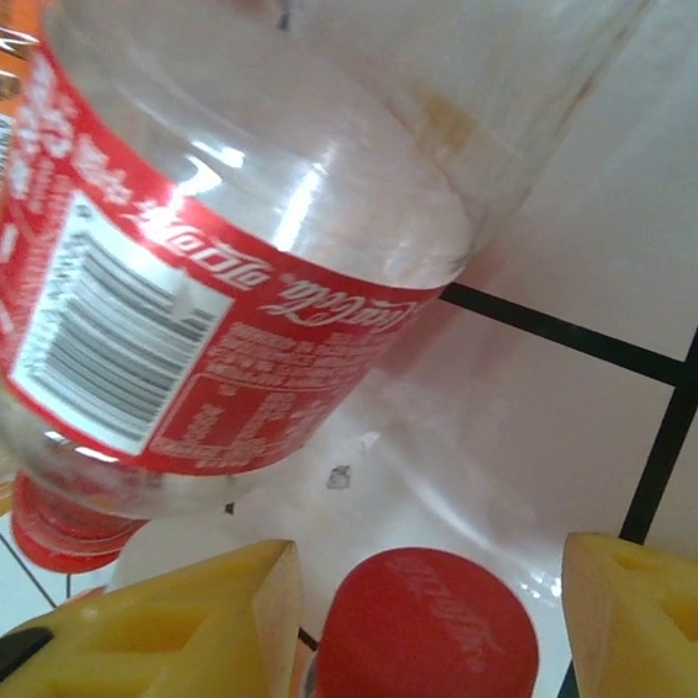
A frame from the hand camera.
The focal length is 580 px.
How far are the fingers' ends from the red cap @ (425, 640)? 2.1 centimeters in a straight line.
